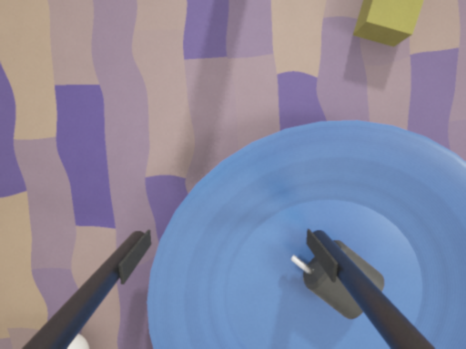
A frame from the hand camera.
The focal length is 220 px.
Is the plate at <266, 220> left or right of the gripper, and by how much? Right by 2.6 cm.
What is the full left/right, up/down, forward/back move of the jaws toward the surface at <4, 97>? Left by 15.4 cm, up by 8.5 cm and forward by 3.7 cm.
Where's the plug at <337, 290> relative to you, gripper frame, all three ways? Right by 6.5 cm, down by 3.2 cm and back by 0.8 cm.
how far the surface at <445, 194> from gripper fingers Roughly 13.9 cm.
How far ahead, along the approach direction, is the plate at <266, 220> from the gripper fingers? Roughly 2.0 cm.
What's the horizontal offset of the surface at <370, 176> from the tool tip in this view? Right by 9.2 cm.
Need depth of the surface at <370, 176> from the camera. Roughly 14.3 cm.
